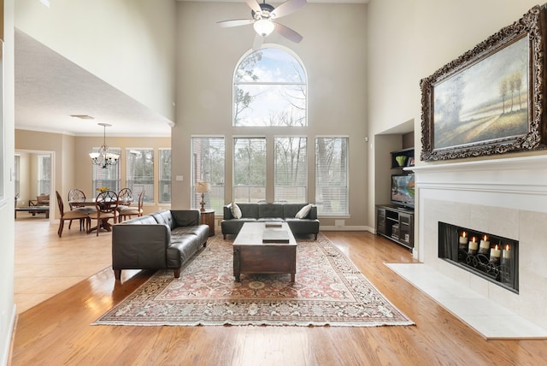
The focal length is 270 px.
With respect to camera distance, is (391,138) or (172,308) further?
(391,138)

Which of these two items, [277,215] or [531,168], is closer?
[531,168]

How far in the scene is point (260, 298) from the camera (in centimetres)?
277

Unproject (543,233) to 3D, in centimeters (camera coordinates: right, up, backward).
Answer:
(227, -42, -225)

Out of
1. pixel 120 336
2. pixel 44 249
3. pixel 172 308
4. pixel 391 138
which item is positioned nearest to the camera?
pixel 120 336

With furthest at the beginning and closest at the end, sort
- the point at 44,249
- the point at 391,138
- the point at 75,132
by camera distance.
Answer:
the point at 75,132 > the point at 391,138 > the point at 44,249

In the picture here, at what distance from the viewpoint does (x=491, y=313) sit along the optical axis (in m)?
2.49

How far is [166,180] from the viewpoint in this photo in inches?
333

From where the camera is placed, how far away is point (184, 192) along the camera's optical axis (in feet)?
21.9

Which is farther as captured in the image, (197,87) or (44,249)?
(197,87)

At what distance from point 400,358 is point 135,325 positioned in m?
2.13

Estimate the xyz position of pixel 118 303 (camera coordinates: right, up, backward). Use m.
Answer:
(-1.58, -1.22, -2.71)

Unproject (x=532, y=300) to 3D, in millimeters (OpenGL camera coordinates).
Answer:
(2260, -1027, -2330)

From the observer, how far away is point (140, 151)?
8.48 m

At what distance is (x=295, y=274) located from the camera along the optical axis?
332cm

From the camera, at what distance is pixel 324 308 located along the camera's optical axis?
2602mm

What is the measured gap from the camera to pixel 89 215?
6.08m

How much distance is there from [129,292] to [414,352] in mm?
2838

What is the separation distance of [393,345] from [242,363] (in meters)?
1.16

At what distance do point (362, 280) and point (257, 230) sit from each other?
1.63 m

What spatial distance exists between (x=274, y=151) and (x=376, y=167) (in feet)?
8.07

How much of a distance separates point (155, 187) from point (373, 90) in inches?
269

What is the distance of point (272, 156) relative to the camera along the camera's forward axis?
672 centimetres
